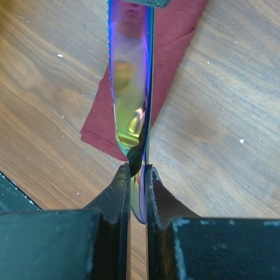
In terms of distance to the camera, between the spot at pixel (204,77) and the iridescent purple knife seen at (131,88) the larger belongs to the spot at pixel (204,77).
distance from the spot at pixel (166,85) to the spot at pixel (91,93) is roughly 11.1 cm
As the crow flies, the spot at pixel (52,99) to the iridescent purple knife seen at (131,88) is 28.1 cm.
The photo places the spot at pixel (91,93) at a depth of 32.9 cm.
The photo places the spot at pixel (61,13) at a depth of 32.5 cm.
Looking through the camera, the spot at pixel (166,85) is about 28.1 cm away.
